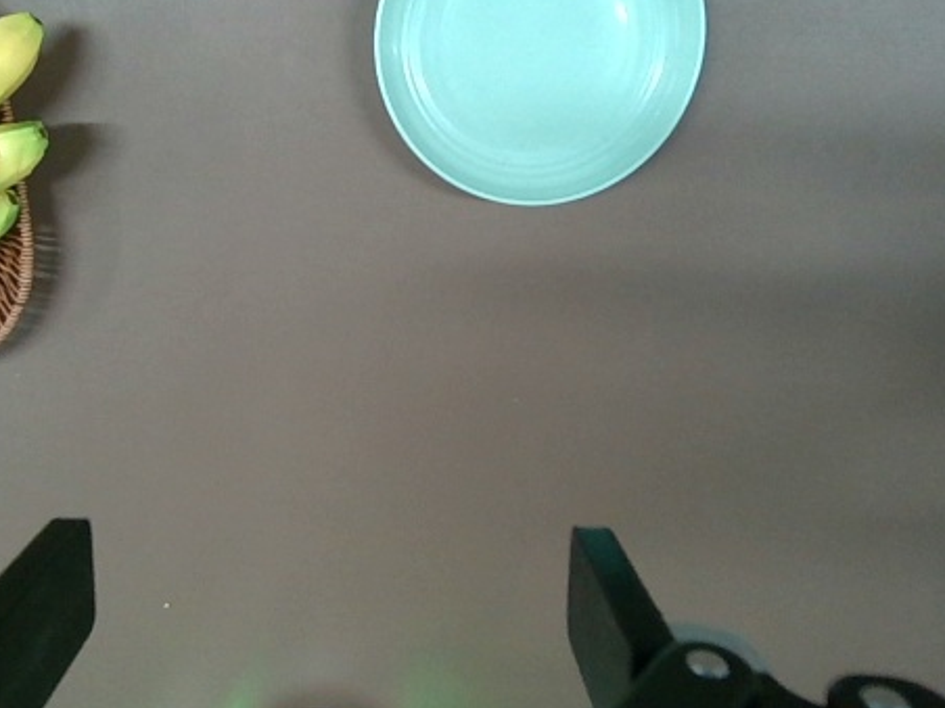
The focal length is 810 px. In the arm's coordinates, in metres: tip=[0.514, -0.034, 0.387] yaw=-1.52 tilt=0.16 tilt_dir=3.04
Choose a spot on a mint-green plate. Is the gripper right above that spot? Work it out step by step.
Mint-green plate: at (540, 15)
Going straight down, the gripper lands at: (382, 213)
Offset right in the image ≈ 0.100 m
Offset up in the image ≈ 0.125 m
Image right, in the arm's axes = (cos(yaw), sin(yaw)) = (cos(-1.52), sin(-1.52)) = (0.051, -0.999)
Image up, in the arm's axes = (-sin(yaw), cos(yaw)) = (0.999, 0.051)
Move = offset right × image right + offset up × image up = 0.100 × (0.051, -0.999) + 0.125 × (0.999, 0.051) = (0.130, -0.094) m
Target = tip + move = (0.514, -0.034) + (0.130, -0.094) = (0.644, -0.128) m
Distance to move = √(0.130² + (-0.094)²) = 0.160 m
Lined up (within 0.02 m)? 0.160 ≥ 0.02, so no
